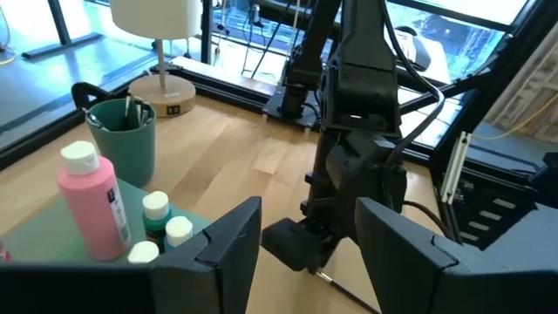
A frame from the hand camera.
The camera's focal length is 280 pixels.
the white cap near <80, 157> along-axis offset from the gripper tips (centimeters) ... 14.9
the dark teal cup near <125, 138> distance along gripper axis (centimeters) ... 26.0
the dark teal cup near <125, 138> L-R distance from jaws (centimeters; count right as positive) ... -21.7
distance, fingertips to the taller pink bottle near <88, 184> (centimeters) ... 25.7
lateral correction for the white cap near <80, 157> ... left
